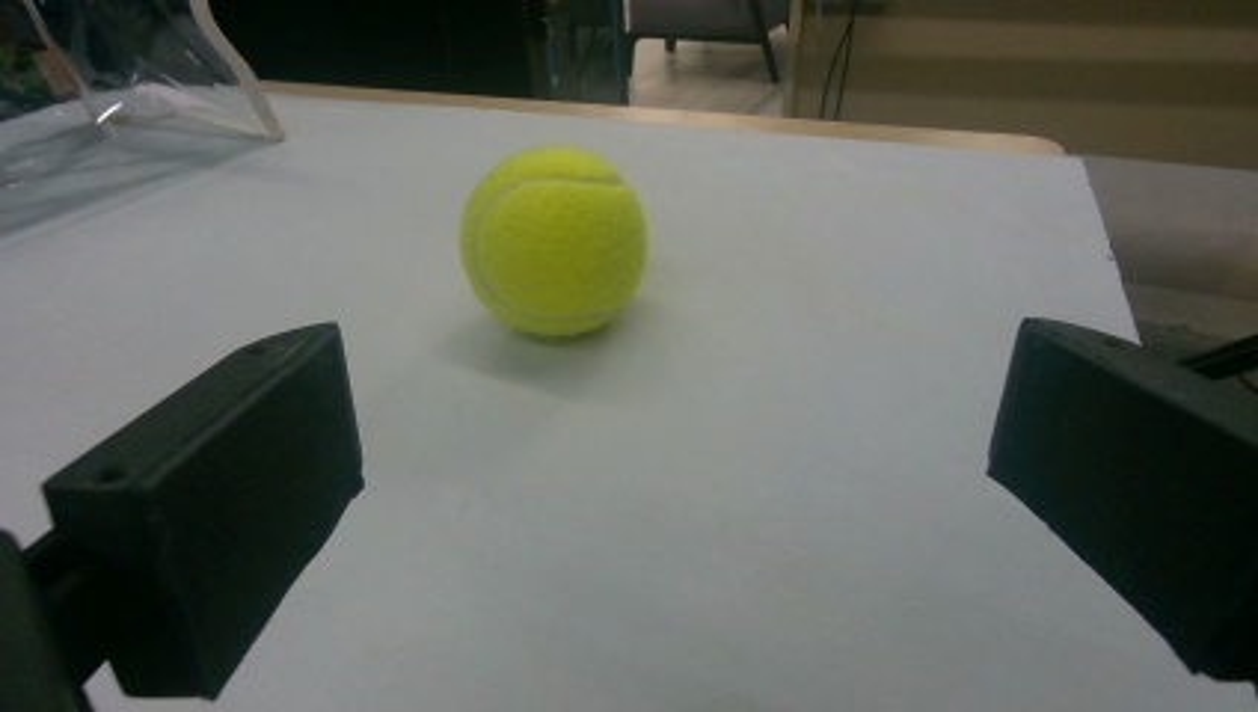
Ignore everything else; how wide is the tennis ball? (Unit: millimeters)
61
